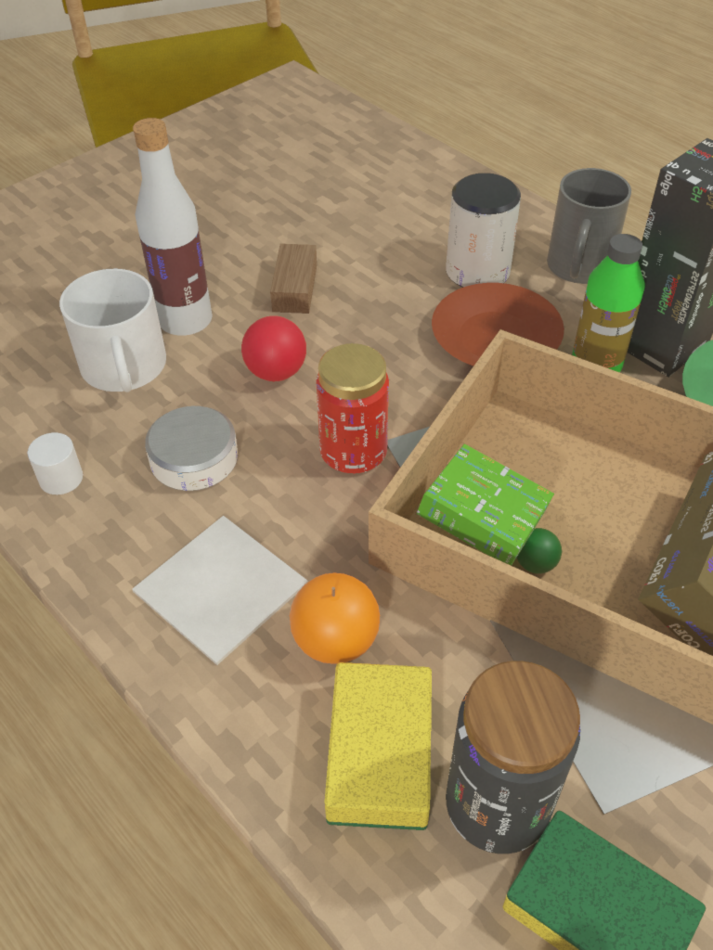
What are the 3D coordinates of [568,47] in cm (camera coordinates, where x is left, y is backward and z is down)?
(-61.9, -283.9, -124.8)

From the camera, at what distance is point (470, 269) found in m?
1.080

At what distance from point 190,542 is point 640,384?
437 millimetres

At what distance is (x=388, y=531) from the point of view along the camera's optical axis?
0.812 meters

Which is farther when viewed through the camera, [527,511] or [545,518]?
[545,518]

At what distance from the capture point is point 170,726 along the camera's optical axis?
2.512 ft

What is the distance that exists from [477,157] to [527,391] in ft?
5.473

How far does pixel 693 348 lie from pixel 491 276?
0.232 metres

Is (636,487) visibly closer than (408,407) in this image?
Yes

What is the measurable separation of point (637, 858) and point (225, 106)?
1111 millimetres

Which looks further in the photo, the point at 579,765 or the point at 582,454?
the point at 582,454

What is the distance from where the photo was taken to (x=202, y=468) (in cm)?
89.6

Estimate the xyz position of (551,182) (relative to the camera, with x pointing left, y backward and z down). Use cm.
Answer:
(-48.2, -239.9, -72.3)

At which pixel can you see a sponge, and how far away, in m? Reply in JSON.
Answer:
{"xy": [380, 747], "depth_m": 0.713}

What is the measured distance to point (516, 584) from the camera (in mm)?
768

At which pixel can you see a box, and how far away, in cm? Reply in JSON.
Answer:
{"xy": [485, 504], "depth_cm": 81.0}

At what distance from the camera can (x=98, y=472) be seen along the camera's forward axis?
935 millimetres

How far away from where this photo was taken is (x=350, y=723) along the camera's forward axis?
0.725m

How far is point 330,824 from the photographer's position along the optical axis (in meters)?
0.713
